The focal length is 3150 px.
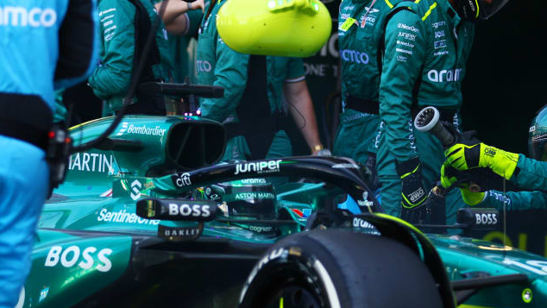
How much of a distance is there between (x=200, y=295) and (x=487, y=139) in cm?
1375

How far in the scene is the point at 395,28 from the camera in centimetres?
1553

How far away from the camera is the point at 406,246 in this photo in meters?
9.22

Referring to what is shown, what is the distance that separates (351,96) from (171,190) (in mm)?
5059

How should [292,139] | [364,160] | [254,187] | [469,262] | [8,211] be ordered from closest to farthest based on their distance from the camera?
[8,211]
[469,262]
[254,187]
[364,160]
[292,139]

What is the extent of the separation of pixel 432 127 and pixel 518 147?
1120 cm

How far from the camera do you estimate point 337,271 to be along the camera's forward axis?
8787 mm

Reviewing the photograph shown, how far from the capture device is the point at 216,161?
12766mm

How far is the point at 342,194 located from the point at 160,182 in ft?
2.32

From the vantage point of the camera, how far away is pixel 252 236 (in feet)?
36.7

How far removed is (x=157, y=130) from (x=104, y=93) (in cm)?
458

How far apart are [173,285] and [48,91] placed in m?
2.51

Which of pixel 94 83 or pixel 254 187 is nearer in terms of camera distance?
pixel 254 187

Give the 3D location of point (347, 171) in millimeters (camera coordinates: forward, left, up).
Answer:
(10984, -257, -60)

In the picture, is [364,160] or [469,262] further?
[364,160]

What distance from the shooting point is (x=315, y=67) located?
2372 centimetres

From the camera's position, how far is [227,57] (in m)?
16.1

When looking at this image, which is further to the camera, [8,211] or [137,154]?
[137,154]

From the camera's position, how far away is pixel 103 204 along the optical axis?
12014 millimetres

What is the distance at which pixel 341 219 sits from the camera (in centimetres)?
1086

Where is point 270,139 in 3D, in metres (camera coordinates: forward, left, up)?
(16.80, 0.02, 0.08)

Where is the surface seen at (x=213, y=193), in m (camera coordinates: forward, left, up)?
(12.39, 0.24, -0.16)

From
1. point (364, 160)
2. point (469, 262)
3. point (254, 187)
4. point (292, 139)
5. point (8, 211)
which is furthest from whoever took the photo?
point (292, 139)
